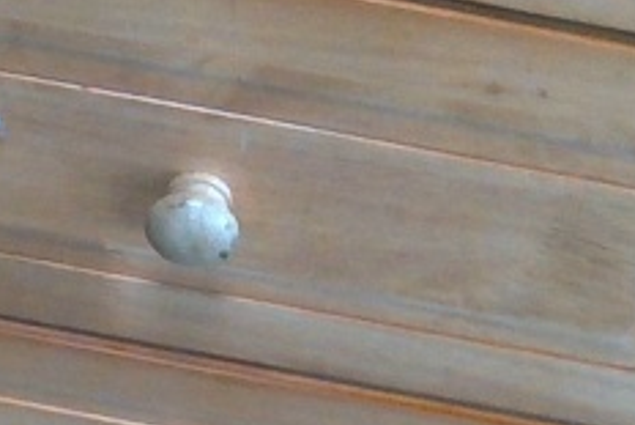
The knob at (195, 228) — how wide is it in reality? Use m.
0.023 m.
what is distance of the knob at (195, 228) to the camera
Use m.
0.289 m.
